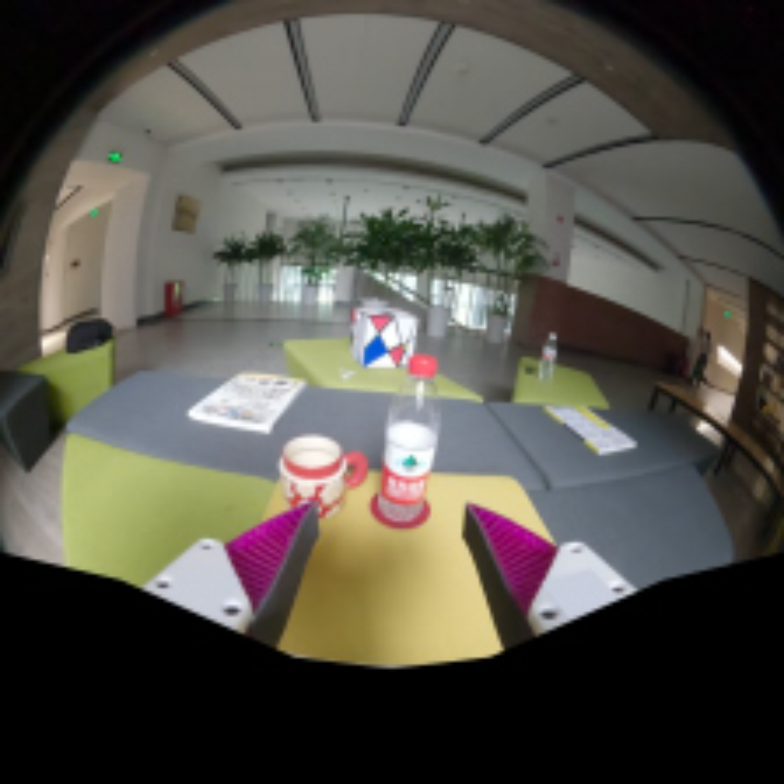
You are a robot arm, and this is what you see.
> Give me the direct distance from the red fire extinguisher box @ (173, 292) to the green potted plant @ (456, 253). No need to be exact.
Approx. 4619 millimeters.
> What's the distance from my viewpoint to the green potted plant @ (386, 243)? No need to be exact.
Approx. 3553 millimeters.
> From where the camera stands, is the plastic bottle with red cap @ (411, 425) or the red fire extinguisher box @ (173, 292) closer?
The plastic bottle with red cap.
